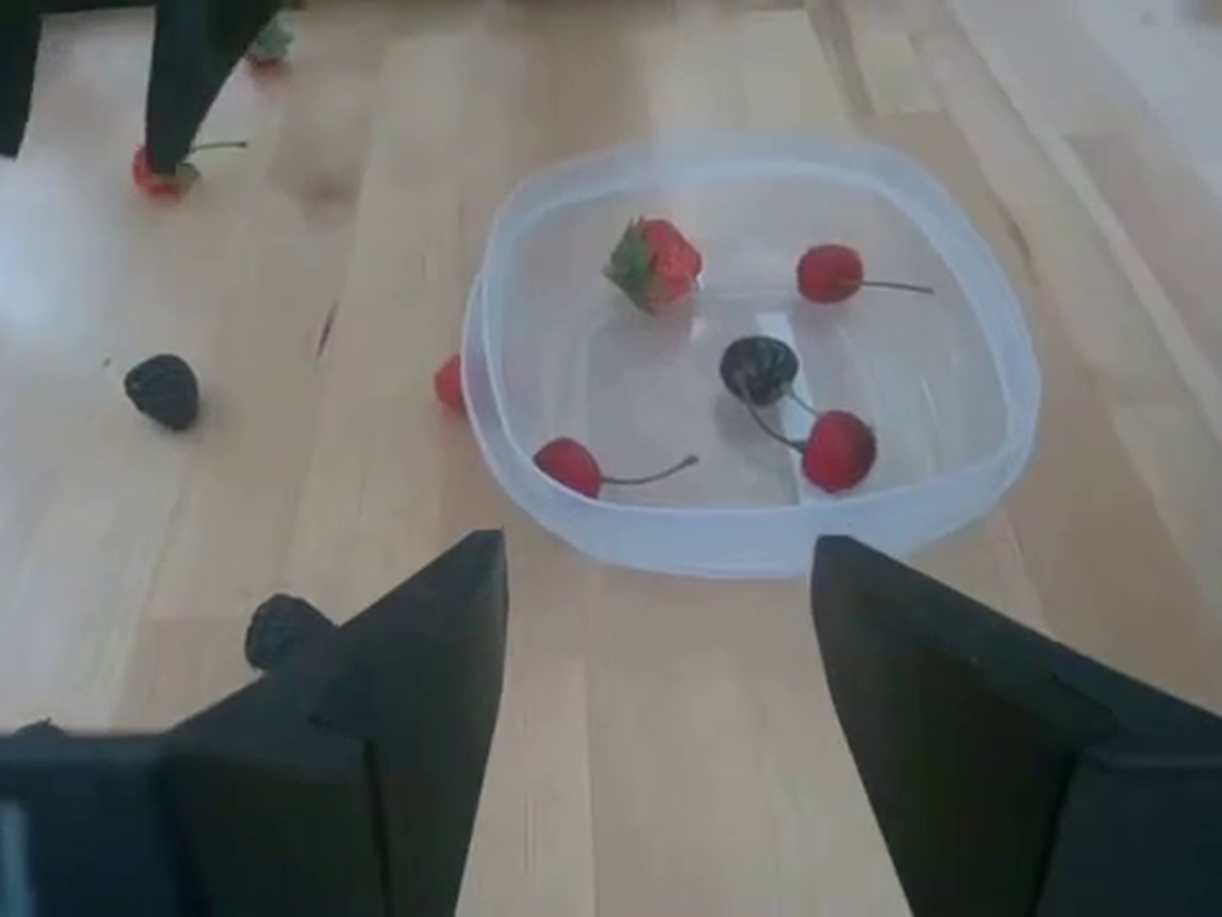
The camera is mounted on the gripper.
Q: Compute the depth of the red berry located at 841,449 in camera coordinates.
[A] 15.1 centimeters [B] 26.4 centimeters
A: B
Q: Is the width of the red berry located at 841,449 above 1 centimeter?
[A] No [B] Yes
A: B
